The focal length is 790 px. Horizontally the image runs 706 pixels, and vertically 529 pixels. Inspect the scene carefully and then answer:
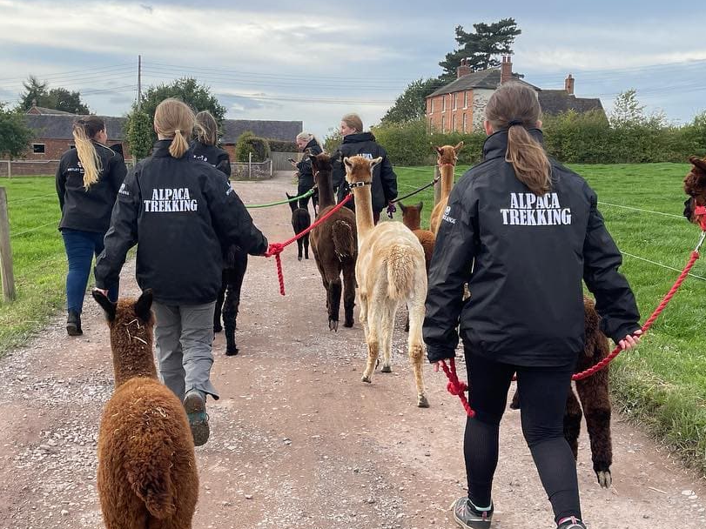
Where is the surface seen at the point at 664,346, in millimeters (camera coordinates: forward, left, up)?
(7493, -2986, -793)

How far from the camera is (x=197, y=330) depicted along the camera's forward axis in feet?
17.4

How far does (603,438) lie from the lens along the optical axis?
15.3 ft

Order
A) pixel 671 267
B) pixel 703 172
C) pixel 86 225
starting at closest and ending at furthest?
pixel 703 172 → pixel 86 225 → pixel 671 267

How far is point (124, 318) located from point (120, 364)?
240mm

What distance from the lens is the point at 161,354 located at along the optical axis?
5.40 metres

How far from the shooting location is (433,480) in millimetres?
4904

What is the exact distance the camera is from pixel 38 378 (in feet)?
22.8

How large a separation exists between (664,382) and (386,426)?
230 centimetres

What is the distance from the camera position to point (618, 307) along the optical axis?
12.4ft

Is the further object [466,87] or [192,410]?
[466,87]

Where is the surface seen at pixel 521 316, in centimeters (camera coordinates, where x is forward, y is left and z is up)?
(350, -75, -23)

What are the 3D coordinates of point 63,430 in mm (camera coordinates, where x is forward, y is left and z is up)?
(5763, 2127, -1224)

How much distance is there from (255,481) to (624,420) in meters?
2.86

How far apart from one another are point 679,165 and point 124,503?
1280 inches

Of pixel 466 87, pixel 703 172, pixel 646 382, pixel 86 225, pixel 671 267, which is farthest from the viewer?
pixel 466 87

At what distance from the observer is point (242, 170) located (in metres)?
45.0

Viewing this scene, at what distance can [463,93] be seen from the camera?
2619 inches

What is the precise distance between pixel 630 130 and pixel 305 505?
125 feet

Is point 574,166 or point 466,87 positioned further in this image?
point 466,87

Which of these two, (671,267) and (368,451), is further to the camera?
(671,267)

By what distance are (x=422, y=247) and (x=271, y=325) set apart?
7.10ft

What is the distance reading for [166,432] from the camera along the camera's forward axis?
314 centimetres
